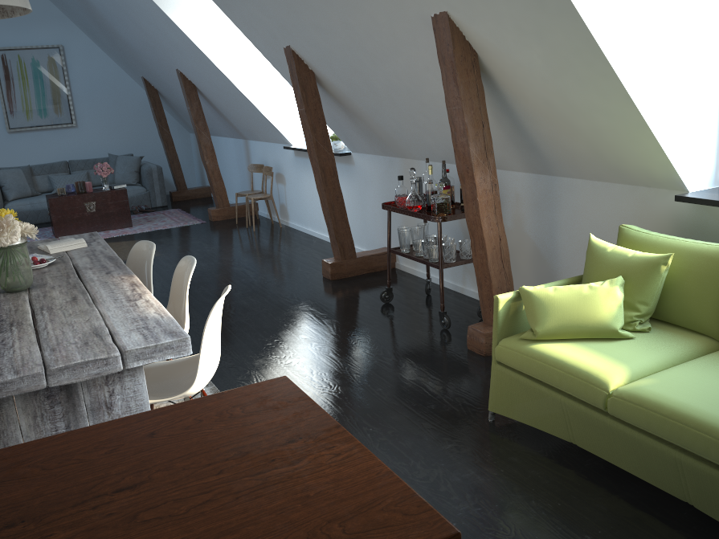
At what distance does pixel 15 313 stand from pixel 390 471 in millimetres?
2131

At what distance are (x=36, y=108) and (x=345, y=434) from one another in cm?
1077

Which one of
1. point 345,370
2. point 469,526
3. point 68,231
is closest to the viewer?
point 469,526

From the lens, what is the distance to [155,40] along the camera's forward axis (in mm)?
8101

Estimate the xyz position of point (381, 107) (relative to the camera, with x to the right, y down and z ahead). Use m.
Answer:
(0.16, -1.16, 5.13)

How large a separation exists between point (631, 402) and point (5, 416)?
7.05ft

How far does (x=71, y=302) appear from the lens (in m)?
2.92

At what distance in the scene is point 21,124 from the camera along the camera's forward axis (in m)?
10.6

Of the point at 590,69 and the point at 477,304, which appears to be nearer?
the point at 590,69

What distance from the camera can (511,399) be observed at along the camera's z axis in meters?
3.17

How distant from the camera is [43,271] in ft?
11.4

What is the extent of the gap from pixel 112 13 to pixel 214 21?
1.99 metres

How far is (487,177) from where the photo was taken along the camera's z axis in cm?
383

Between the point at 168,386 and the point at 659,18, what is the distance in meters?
2.62

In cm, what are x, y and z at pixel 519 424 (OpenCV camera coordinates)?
(73, 71, 326)

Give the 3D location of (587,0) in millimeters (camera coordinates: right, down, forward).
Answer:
(919, -1084, 2889)

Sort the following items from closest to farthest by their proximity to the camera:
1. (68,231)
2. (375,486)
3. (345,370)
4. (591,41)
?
(375,486) < (591,41) < (345,370) < (68,231)

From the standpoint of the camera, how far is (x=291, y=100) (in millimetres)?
7668

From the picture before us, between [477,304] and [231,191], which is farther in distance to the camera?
[231,191]

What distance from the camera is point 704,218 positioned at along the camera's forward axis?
3.34 metres

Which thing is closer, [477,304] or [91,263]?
[91,263]

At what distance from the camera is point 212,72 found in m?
7.56

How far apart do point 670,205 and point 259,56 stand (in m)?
5.05
